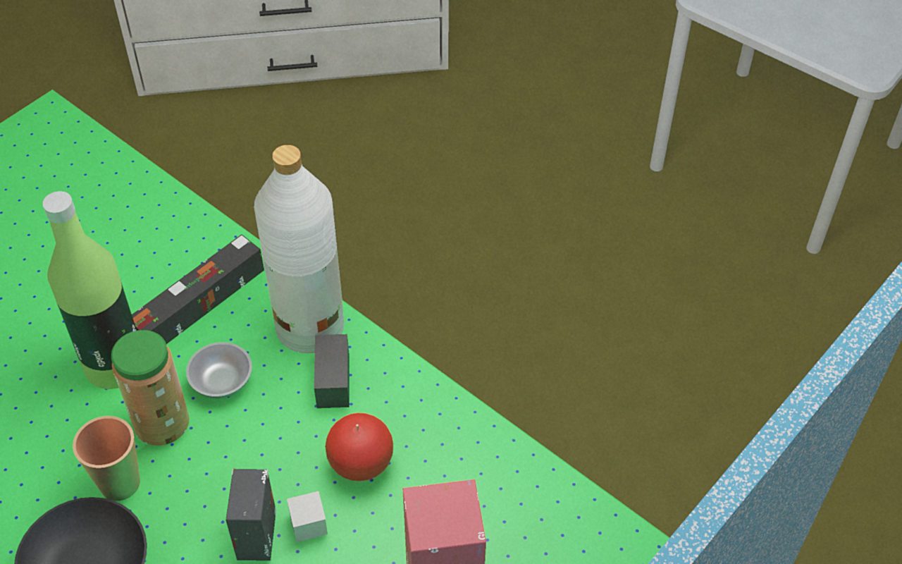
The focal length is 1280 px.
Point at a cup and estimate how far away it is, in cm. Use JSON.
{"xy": [106, 449], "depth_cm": 146.6}
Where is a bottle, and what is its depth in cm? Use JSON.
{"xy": [299, 253], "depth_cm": 144.7}
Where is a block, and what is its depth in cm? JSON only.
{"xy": [332, 371], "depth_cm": 153.0}
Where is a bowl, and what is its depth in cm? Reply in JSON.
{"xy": [219, 370], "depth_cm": 157.8}
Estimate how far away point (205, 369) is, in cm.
157.6
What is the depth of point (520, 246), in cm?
263.7
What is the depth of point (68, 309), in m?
1.443
